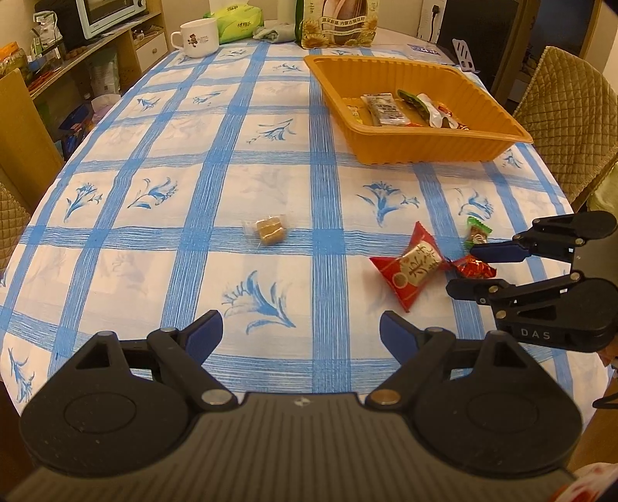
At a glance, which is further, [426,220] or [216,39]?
[216,39]

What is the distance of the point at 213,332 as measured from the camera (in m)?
0.121

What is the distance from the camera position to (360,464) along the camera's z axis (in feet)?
0.131

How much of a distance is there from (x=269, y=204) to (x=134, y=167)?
189mm

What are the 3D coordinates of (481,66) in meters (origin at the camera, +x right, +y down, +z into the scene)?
(0.698, -0.691, 0.794)

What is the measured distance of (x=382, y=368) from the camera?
0.623 ft

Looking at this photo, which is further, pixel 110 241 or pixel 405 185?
pixel 405 185

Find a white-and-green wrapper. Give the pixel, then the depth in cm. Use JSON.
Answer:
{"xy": [426, 105], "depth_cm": 35.6}

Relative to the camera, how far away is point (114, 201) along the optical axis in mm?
274

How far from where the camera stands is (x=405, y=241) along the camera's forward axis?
0.830 feet

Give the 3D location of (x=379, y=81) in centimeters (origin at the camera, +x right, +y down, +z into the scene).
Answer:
(12.0, -25.2, 38.2)

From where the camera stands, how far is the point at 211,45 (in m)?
0.505

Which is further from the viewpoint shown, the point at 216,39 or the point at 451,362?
the point at 216,39

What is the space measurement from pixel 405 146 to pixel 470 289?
16.4 cm

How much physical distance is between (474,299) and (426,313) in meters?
0.042

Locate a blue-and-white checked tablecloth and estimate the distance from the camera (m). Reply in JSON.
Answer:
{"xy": [240, 162], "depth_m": 0.305}

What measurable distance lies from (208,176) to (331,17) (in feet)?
1.594

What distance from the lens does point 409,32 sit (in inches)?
39.37

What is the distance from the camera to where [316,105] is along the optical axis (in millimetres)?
380

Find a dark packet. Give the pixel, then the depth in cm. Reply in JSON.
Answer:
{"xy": [384, 110], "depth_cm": 34.1}
